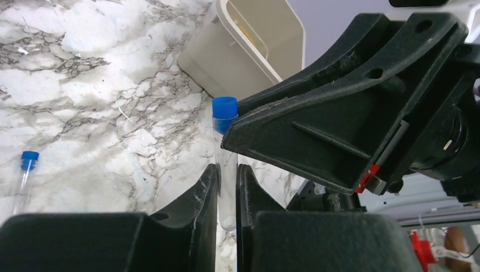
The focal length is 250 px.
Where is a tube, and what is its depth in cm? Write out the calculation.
Position in the image: (224, 103)
Edges: (216, 163), (237, 163)
Size in pixels = 237 - 216 = 21 px
Actual size ≈ 1.1 cm
Distance from the camera = focal length · actual size / size in pixels = 250 · 1.1 / 21 = 13.1 cm
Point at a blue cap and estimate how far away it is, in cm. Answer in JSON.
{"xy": [29, 155], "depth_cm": 23.4}
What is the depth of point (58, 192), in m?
0.25
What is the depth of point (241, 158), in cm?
49.1
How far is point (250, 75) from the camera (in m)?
0.40
